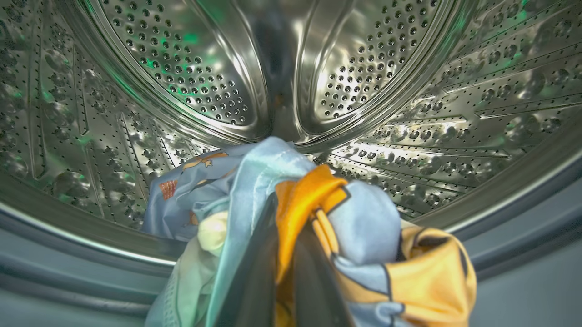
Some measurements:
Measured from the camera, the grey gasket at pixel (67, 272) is 11.0cm away.
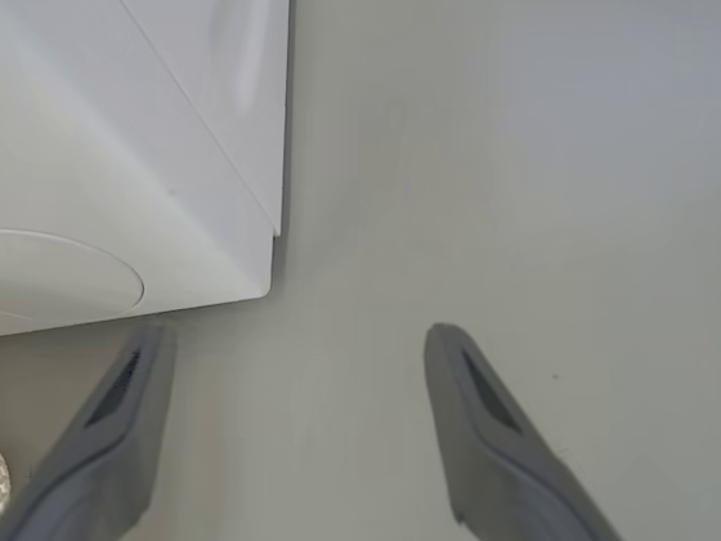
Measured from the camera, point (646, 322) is 30.4cm away.
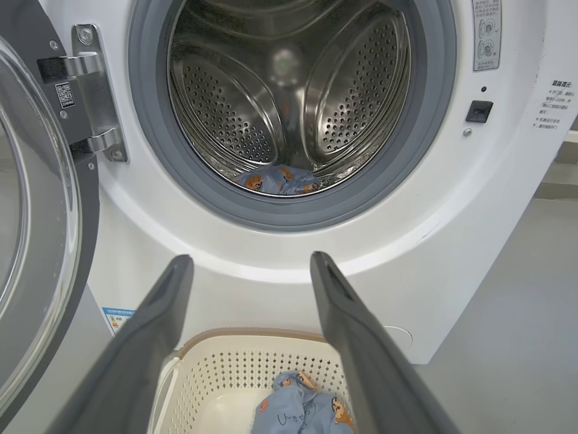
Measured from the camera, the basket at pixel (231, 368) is 47.9cm away.
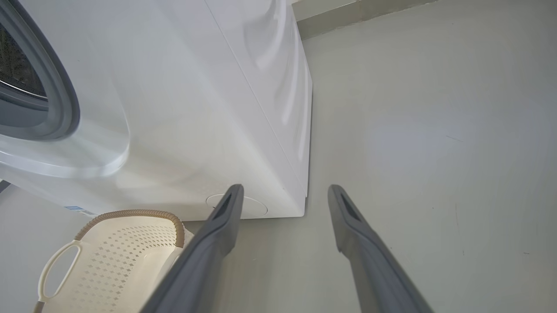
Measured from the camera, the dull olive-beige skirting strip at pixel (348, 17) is 75.3cm away.
